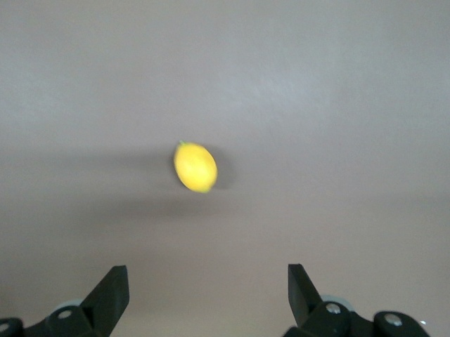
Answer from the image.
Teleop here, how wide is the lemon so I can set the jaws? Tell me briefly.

My estimate is 7.2 cm.

